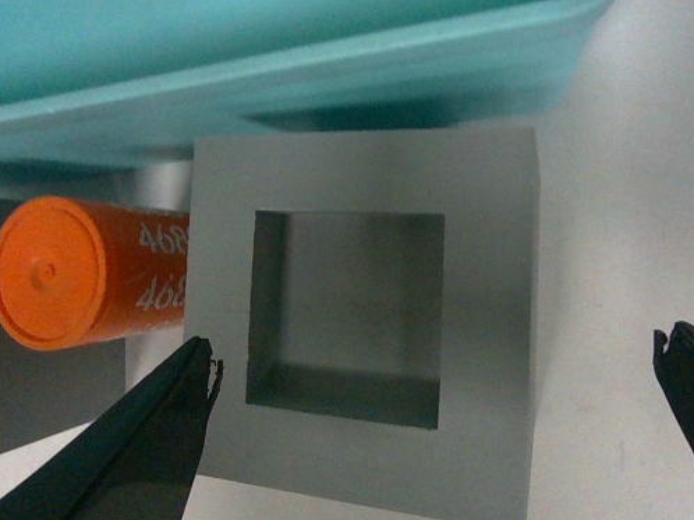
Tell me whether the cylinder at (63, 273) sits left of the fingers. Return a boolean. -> True
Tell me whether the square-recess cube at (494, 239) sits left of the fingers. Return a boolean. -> False
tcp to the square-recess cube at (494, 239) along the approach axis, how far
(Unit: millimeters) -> 32 millimeters or so.
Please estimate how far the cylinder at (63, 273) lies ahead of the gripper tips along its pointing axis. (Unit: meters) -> That'd be 0.058 meters.
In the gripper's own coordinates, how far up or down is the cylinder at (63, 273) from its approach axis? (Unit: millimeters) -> It's 27 millimeters down.
